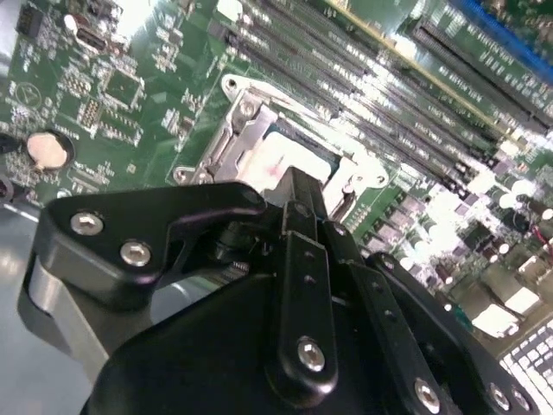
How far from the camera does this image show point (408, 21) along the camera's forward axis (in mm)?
158

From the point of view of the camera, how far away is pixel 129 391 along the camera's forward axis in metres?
0.052

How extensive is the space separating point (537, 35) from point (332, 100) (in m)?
0.088

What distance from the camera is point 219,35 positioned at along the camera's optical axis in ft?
0.474

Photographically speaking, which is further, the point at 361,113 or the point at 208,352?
the point at 361,113

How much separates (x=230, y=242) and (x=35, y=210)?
154 mm

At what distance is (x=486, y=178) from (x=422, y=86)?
0.189 ft

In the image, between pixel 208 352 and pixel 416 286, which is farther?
pixel 416 286

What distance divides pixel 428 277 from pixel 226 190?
16.8 centimetres

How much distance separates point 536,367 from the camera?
0.184 m

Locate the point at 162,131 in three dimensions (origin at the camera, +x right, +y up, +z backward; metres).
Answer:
(-0.060, 0.039, -0.181)

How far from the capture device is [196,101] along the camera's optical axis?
174mm

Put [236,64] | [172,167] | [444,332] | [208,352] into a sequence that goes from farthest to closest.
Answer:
[172,167] > [236,64] > [444,332] > [208,352]

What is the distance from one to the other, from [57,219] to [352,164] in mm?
144

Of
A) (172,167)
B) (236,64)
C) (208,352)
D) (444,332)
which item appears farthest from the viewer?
(172,167)

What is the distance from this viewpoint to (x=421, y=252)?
21.1cm

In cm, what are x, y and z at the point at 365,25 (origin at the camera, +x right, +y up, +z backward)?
(4.2, 8.4, -15.9)

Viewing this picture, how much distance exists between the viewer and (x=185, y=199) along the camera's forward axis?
97mm

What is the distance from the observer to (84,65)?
0.167m

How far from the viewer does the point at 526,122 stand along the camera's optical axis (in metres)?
0.172

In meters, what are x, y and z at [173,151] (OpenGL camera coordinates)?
(-0.055, 0.029, -0.185)
